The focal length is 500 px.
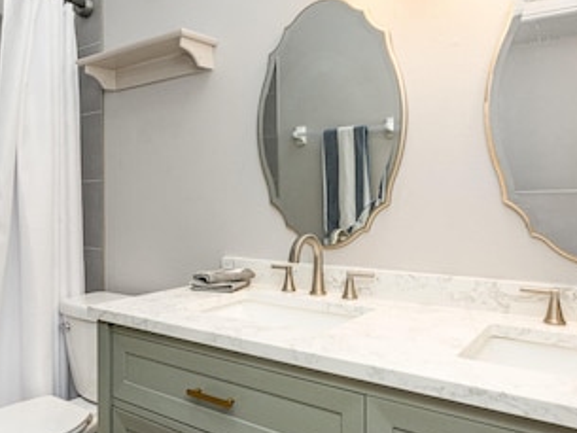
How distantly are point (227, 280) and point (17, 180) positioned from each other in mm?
956

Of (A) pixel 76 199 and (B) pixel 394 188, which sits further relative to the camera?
(A) pixel 76 199

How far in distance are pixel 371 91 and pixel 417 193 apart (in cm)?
33

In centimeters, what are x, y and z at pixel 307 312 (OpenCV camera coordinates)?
(5, 28, 151)

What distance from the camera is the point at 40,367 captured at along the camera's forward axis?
1.92 m

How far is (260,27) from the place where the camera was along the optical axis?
1.71 meters

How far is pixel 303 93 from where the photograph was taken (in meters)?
1.63

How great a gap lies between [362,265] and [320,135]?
1.41 feet

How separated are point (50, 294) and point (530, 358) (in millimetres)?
1680

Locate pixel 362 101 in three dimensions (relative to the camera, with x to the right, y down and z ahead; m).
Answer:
(0.22, -0.35, 1.53)

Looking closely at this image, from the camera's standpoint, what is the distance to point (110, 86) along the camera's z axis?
6.92 ft

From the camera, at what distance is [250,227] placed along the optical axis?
177 centimetres

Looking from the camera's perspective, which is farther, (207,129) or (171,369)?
(207,129)

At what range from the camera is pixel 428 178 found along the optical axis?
4.70 feet

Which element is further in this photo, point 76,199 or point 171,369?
point 76,199

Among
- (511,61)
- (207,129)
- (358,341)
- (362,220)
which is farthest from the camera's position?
(207,129)

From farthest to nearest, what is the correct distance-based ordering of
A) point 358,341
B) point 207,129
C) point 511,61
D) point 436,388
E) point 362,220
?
point 207,129 → point 362,220 → point 511,61 → point 358,341 → point 436,388

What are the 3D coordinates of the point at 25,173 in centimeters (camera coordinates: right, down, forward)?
(-103, -17, 189)

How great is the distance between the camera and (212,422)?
3.82ft

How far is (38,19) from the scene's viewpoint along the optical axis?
6.41 feet

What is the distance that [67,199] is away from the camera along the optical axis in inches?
81.1

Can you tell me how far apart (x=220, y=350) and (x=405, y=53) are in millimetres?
962

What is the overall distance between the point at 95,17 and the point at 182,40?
2.50ft
